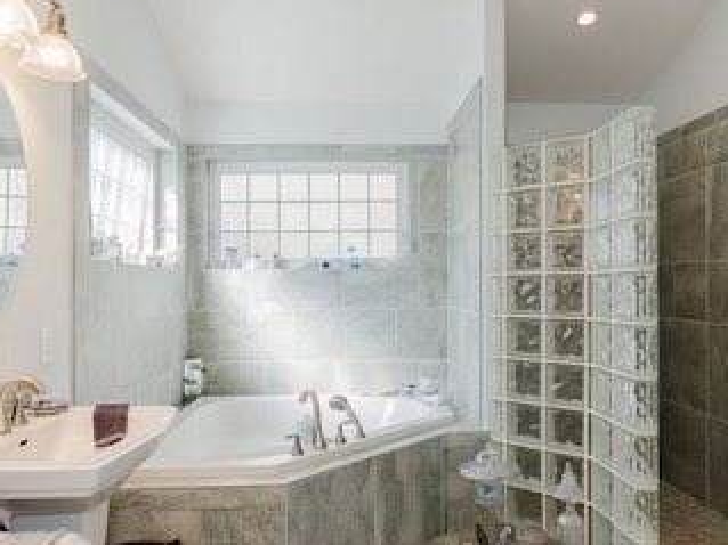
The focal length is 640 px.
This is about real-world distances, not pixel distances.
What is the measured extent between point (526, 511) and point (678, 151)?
2.24m

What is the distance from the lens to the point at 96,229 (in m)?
2.93

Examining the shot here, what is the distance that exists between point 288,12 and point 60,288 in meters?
1.90

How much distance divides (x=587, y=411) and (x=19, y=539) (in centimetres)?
214

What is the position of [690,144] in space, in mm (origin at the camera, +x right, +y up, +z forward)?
(1869, 729, 3514)

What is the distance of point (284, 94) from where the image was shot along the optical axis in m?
4.07

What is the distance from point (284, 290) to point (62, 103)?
199 centimetres

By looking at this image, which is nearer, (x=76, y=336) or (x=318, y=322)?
(x=76, y=336)

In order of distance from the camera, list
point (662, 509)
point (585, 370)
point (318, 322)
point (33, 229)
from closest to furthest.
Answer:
1. point (33, 229)
2. point (585, 370)
3. point (662, 509)
4. point (318, 322)

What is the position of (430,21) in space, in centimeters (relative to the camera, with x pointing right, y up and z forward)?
(37, 136, 341)

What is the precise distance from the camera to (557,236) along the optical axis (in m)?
2.80

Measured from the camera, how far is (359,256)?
422 cm

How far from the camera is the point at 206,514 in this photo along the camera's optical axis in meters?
2.45

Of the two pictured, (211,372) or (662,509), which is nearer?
(662,509)

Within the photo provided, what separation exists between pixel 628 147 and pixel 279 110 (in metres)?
2.44

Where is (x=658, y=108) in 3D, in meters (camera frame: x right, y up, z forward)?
(1.89, 1.05, 3.94)

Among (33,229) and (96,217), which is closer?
(33,229)

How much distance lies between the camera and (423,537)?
2987mm

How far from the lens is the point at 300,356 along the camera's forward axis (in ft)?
13.5

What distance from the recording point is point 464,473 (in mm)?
2919

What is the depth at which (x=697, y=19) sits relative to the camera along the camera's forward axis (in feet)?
11.2

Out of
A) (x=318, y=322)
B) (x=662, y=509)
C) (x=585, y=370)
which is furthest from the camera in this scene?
(x=318, y=322)

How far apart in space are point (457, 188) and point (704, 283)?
1499 mm
